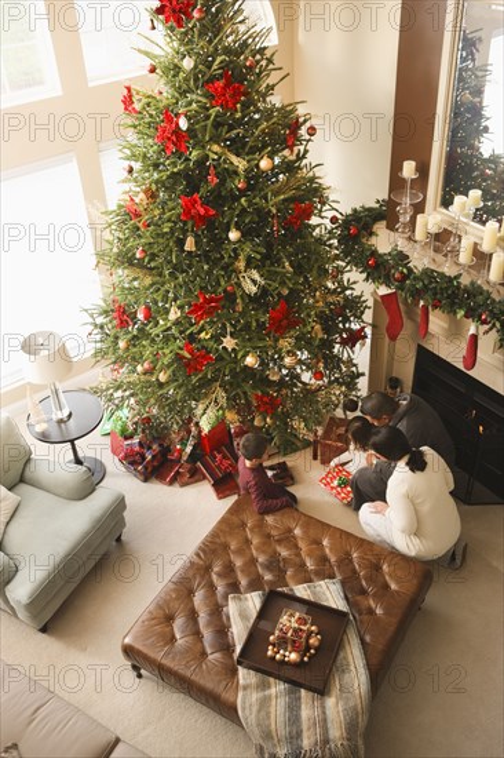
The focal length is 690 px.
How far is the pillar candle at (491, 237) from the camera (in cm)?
336.3
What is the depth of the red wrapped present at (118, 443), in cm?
466.8
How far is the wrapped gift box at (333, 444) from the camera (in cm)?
457.0
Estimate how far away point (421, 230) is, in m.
3.797
